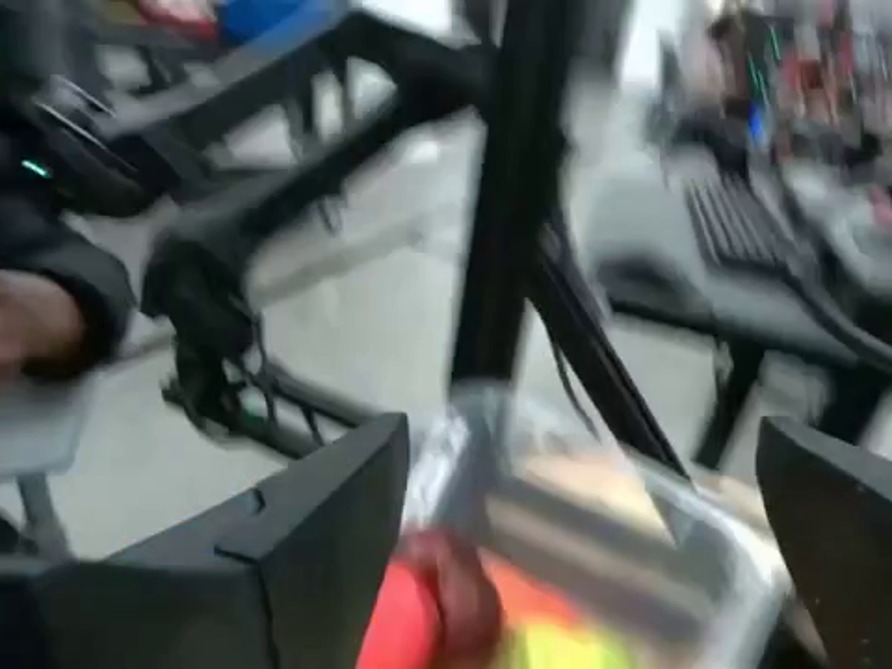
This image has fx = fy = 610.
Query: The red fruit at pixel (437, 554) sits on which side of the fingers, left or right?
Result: left
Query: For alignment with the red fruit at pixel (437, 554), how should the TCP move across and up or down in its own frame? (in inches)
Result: left by 2.0in, then down by 5.2in
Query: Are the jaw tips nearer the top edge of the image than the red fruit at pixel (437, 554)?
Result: yes
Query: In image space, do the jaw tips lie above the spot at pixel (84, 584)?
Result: yes
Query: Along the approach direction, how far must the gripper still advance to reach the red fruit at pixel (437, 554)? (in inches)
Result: approx. 4.9in
